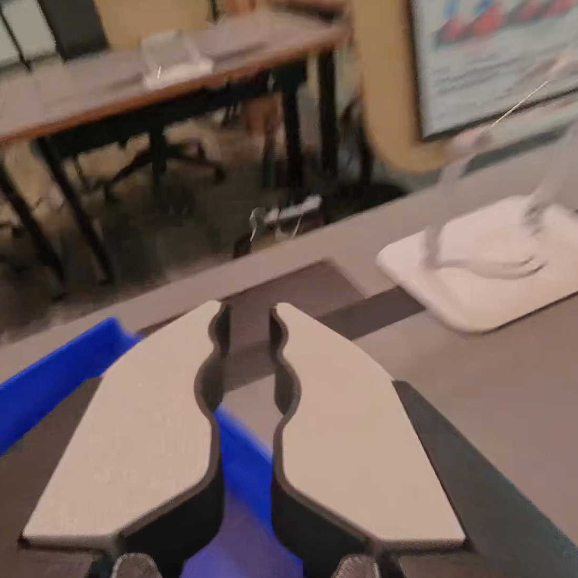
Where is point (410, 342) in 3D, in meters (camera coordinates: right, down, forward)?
(0.114, 0.058, 0.423)

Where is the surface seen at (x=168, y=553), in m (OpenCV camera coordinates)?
(-0.020, 0.044, 0.063)

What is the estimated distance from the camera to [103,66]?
1742mm

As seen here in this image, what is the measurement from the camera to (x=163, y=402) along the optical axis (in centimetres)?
8.3

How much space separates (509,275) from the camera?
47.3cm

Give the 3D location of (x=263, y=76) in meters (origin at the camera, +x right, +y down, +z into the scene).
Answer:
(-0.109, -0.721, 1.595)

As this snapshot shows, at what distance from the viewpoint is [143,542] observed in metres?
0.058

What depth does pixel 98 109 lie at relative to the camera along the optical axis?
1344 millimetres

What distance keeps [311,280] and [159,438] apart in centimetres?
44.4

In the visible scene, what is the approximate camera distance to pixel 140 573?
0.168 feet

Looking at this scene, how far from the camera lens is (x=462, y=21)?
1.120 feet

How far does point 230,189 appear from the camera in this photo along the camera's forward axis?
230.2 centimetres

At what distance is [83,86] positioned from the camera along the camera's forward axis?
153.9cm
